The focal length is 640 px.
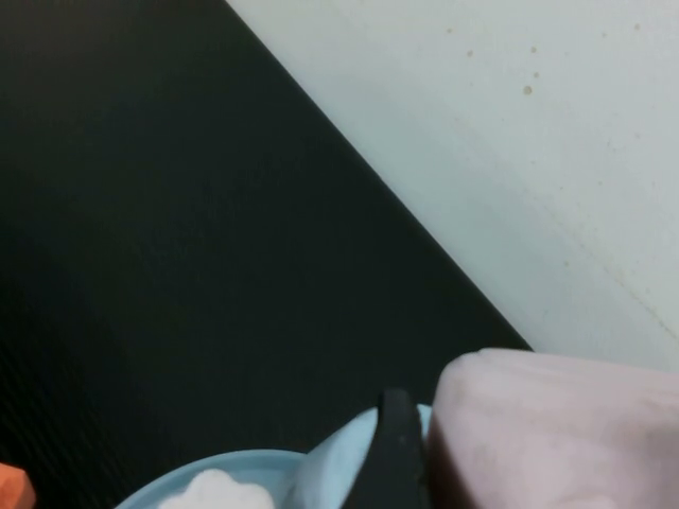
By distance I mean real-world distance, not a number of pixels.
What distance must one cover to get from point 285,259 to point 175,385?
0.093 metres

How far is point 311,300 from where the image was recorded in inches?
13.13

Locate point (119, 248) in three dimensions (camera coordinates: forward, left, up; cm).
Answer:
(32.0, 10.5, 0.7)

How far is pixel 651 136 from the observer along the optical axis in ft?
0.891

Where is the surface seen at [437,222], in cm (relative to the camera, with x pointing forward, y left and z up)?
(38.0, -6.3, 2.4)

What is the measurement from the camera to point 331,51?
399 millimetres

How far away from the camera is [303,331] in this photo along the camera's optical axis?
12.68 inches

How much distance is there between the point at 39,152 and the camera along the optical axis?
13.41 inches

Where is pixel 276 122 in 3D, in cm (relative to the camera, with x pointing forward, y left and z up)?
(40.2, 3.4, 8.8)

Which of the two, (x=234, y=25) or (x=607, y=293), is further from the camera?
(x=234, y=25)

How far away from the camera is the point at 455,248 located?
0.377 meters

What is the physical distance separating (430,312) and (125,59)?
0.241 meters

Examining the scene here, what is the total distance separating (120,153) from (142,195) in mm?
32

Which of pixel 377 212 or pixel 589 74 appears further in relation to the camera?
pixel 377 212

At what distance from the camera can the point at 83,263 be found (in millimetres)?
310

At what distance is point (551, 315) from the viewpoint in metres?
0.355

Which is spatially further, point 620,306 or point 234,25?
point 234,25

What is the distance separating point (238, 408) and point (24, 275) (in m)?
0.118

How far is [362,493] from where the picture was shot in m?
0.079

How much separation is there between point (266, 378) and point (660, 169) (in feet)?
0.645

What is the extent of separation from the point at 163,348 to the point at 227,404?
3.9cm
